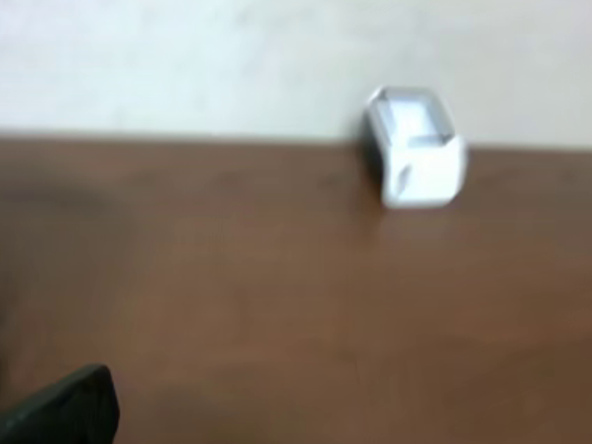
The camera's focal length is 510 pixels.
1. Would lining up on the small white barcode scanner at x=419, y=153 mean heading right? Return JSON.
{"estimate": true}
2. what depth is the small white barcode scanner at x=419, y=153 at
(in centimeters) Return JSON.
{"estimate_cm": 52.2}
